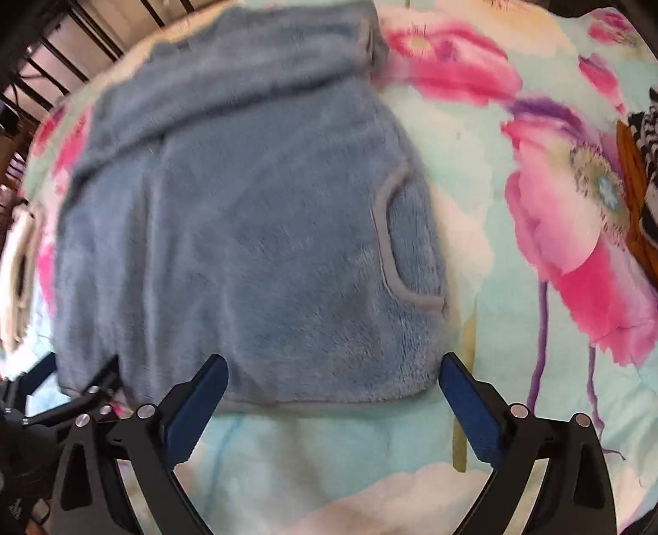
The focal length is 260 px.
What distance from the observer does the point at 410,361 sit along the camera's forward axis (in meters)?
0.099

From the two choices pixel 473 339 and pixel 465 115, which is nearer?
pixel 473 339

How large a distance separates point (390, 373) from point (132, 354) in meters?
0.150

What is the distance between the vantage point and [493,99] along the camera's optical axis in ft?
0.480

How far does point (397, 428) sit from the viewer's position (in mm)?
100

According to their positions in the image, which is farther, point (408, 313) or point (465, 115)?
point (465, 115)

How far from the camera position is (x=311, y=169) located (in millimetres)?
130

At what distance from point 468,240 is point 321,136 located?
0.319 ft

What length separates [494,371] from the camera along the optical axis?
102 millimetres

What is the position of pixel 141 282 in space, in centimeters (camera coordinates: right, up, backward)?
(-12.1, -0.8, -13.8)

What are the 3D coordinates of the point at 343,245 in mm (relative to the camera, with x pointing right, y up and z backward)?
(7, 10, -116)

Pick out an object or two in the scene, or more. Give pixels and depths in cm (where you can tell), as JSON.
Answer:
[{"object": "black-and-white striped cloth", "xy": [653, 171]}, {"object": "dark metal rail", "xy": [55, 56]}, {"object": "vest", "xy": [255, 231], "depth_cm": 12.7}]

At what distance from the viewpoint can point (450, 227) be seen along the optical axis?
12.7 centimetres

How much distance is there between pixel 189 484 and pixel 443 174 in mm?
239

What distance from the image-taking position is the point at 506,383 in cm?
9.9

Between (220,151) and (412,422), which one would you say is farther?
(220,151)

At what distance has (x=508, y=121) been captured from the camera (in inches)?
5.50

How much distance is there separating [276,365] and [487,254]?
11.8 cm
